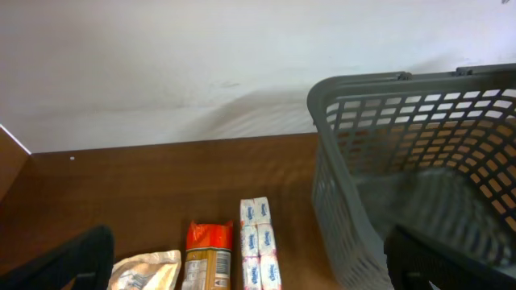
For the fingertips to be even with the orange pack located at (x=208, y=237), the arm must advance 11 inches.
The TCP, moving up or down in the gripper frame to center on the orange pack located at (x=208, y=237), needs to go 12 inches down.
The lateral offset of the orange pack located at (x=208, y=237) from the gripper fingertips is 4 inches left.
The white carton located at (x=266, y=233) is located 15 inches from the end effector's fingertips.
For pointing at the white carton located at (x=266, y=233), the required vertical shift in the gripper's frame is down.
